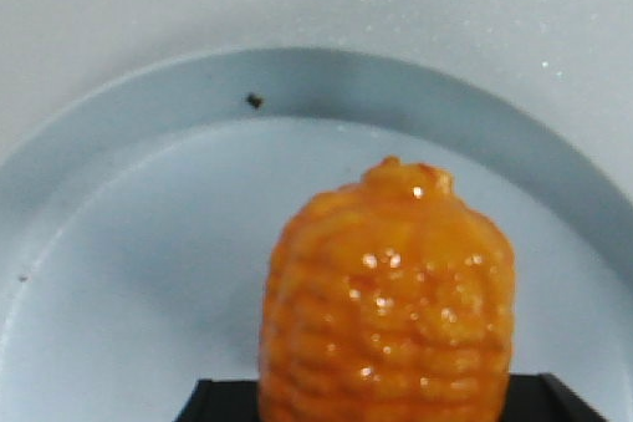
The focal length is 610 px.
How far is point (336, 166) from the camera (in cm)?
14.1
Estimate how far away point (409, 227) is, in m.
0.090
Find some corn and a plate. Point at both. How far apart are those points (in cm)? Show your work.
Corn: pixel (386, 334), depth: about 8.7 cm
Plate: pixel (126, 229), depth: about 14.5 cm
Difference in the image plane: about 6.2 cm
Depth difference = 14.5 - 8.7 = 5.8 cm
Total distance = sqrt(difference in the image plane^2 + depth difference^2) = sqrt(6.2^2 + 5.8^2) = 8.5 cm
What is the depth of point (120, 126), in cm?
13.9
